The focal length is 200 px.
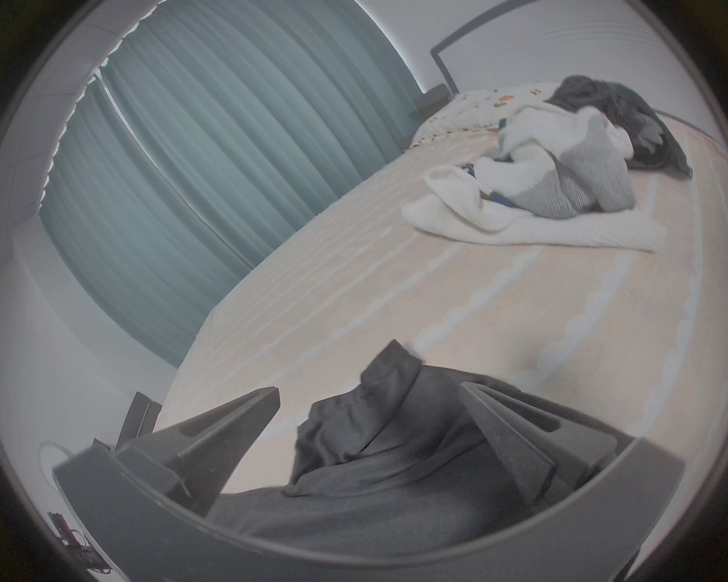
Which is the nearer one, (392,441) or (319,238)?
(392,441)

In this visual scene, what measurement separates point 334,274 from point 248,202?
117.0cm

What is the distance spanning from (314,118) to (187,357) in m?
1.510

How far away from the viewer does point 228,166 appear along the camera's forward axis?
0.955 m

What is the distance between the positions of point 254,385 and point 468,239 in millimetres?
359

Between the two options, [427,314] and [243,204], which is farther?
[243,204]

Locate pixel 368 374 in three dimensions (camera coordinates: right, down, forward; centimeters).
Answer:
(0.4, 6.4, 14.3)

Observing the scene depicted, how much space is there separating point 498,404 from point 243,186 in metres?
1.473

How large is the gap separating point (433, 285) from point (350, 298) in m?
0.117

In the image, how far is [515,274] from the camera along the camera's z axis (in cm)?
14.9

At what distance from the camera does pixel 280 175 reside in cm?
108.0

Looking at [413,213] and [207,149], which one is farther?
[207,149]

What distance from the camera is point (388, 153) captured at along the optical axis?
1.184m

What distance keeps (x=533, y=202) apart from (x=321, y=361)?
288mm

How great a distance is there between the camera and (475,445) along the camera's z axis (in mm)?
80

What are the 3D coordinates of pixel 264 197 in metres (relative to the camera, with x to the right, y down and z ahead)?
(-0.645, -0.609, 1.128)

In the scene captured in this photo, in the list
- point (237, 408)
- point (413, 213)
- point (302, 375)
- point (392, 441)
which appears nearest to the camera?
point (237, 408)

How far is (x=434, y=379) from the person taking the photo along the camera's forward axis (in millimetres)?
130

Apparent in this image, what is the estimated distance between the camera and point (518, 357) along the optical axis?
0.108 metres

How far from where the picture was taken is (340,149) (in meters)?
1.091

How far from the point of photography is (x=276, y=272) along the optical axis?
2.106 feet

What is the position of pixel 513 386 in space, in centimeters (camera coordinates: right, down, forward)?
(9.3, 5.9, 9.7)

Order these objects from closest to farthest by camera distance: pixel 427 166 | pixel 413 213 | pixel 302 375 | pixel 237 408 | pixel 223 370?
pixel 237 408 < pixel 302 375 < pixel 413 213 < pixel 223 370 < pixel 427 166
